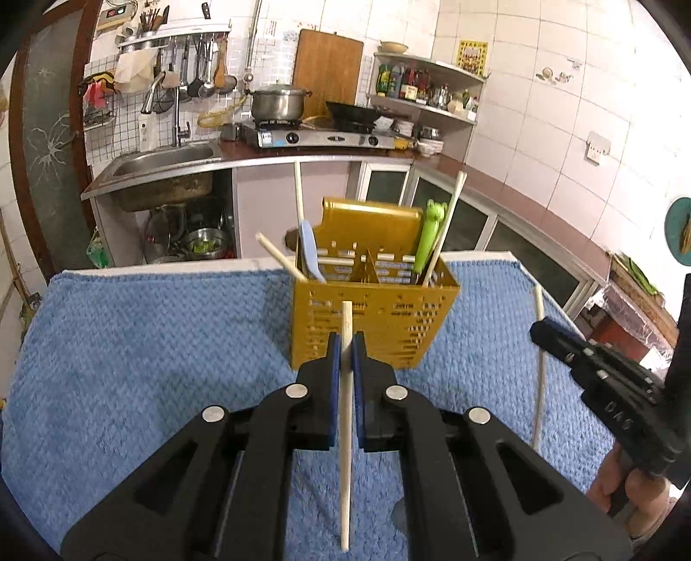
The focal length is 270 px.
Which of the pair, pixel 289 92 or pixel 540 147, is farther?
pixel 540 147

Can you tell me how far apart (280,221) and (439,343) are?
1014mm

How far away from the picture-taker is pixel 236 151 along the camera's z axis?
3.179 ft

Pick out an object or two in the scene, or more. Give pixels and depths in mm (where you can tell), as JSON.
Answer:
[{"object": "blue spoon", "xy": [312, 250], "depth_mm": 246}, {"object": "sink", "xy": [164, 160], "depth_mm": 856}, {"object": "blue towel", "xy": [129, 367], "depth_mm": 225}, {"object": "pot", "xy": [276, 104], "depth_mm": 954}, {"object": "pale wooden chopstick", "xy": [345, 453]}, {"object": "yellow slotted utensil caddy", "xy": [371, 328], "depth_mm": 251}]

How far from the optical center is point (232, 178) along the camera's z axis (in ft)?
3.026

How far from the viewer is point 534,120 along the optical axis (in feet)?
3.549

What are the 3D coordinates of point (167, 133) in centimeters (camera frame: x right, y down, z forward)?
(-93.1, -74.5, 101.8)

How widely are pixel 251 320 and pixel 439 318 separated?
8.95 inches

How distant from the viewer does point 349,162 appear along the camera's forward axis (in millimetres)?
1194

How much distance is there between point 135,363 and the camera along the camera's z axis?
23.2cm

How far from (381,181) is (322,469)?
1292mm

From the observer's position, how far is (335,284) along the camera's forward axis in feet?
0.697

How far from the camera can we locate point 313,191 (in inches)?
47.07

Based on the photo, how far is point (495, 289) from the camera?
1.571 feet

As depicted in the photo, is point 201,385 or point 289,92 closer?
point 201,385

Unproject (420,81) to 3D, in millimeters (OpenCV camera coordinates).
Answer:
(504, -1302, 1390)

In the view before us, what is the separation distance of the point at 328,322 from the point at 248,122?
1276 millimetres

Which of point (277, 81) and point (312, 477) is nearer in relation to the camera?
point (312, 477)
